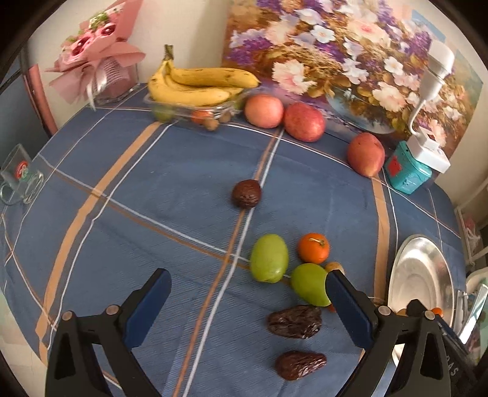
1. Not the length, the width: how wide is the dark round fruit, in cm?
approximately 3.5 centimetres
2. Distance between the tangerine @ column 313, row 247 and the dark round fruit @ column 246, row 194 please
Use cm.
approximately 9.4 centimetres
